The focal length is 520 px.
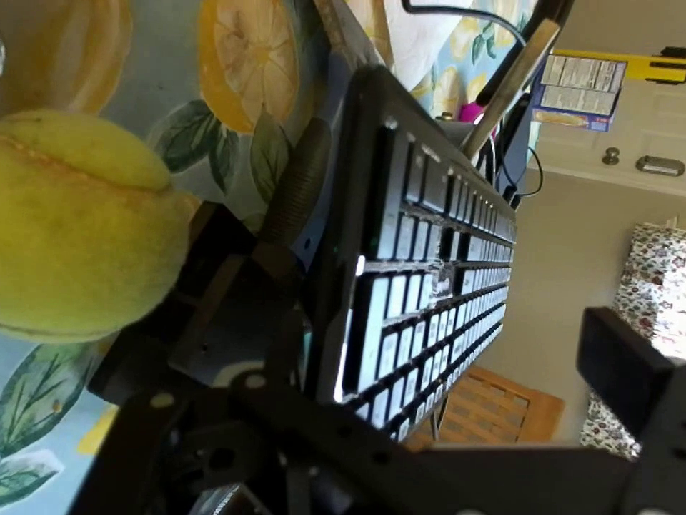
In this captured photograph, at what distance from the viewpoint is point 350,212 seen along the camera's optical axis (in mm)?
134

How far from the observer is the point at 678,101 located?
96.92 inches

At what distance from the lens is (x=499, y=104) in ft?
0.776

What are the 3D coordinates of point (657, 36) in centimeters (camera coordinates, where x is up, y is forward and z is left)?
(105.1, 248.3, -149.1)

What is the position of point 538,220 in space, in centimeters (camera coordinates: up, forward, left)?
(15.1, 214.7, -80.3)

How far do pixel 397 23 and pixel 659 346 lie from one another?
5.486 ft

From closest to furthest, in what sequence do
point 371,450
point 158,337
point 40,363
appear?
point 371,450 → point 40,363 → point 158,337

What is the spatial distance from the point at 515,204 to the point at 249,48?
70.1 centimetres

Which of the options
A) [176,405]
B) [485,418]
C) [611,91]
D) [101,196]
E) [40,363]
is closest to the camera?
[176,405]

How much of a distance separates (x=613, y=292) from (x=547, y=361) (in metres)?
0.382

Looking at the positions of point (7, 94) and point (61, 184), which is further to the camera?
point (7, 94)

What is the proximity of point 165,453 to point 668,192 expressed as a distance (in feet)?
8.041

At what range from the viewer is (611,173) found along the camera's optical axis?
88.53 inches

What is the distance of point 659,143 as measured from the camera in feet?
7.577

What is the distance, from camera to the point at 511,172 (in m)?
0.822

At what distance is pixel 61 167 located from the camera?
0.406 feet

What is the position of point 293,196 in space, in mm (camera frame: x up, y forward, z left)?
(32, 279, 26)

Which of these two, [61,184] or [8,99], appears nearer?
[61,184]

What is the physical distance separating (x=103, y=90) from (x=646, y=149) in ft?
8.461

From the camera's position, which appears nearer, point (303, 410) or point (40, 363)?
point (303, 410)

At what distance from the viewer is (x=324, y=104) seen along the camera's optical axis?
28.8 centimetres

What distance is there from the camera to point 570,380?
1.668 m

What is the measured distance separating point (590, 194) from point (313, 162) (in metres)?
2.189
